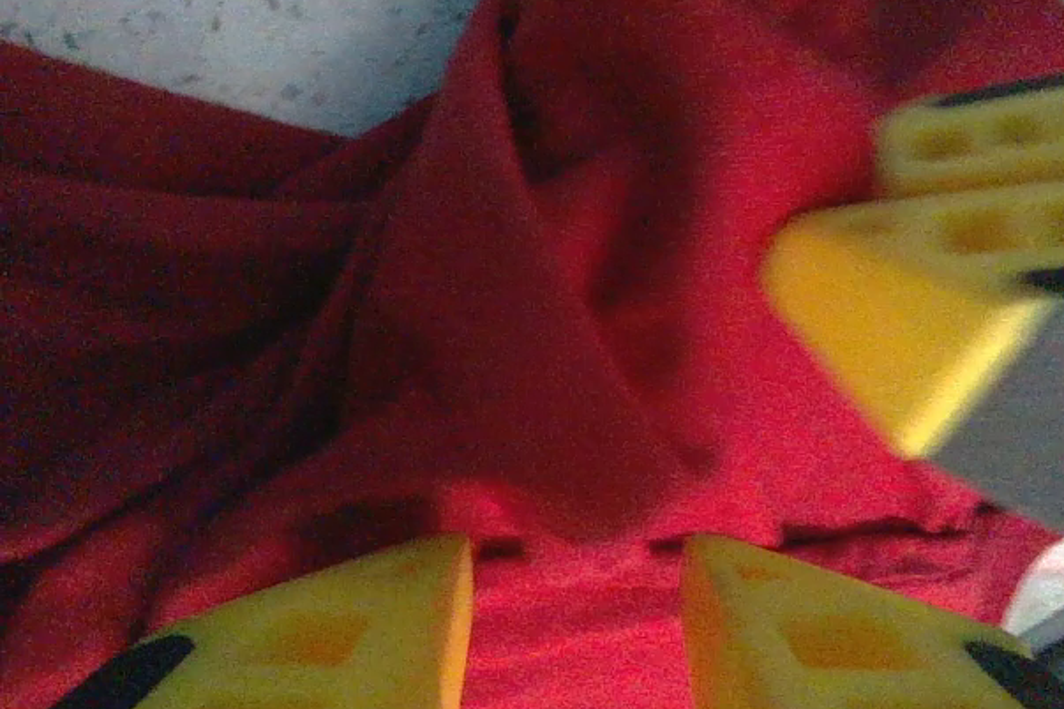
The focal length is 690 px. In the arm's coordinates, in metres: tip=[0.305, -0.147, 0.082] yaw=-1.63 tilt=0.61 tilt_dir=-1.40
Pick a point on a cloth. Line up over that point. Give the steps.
Cloth: pixel (295, 350)
Going straight down, the gripper lands at: (406, 399)
Error right in the picture ~ -0.021 m
Error up in the picture ~ 0.018 m
Picture right, in the arm's axes = (cos(yaw), sin(yaw)) = (cos(-1.63), sin(-1.63)) = (-0.059, -0.998)
Picture up, in the arm's axes = (-sin(yaw), cos(yaw)) = (0.998, -0.059)
Move = error right * picture right + error up * picture up = -0.021 * (-0.059, -0.998) + 0.018 * (0.998, -0.059) = (0.019, 0.020) m
New position = tip + move = (0.305, -0.147) + (0.019, 0.020) = (0.324, -0.127) m
Length of the move = sqrt(0.019**2 + 0.020**2) = 0.028 m
Lined up to begin with (within 0.02 m)? 0.028 >= 0.02, so no
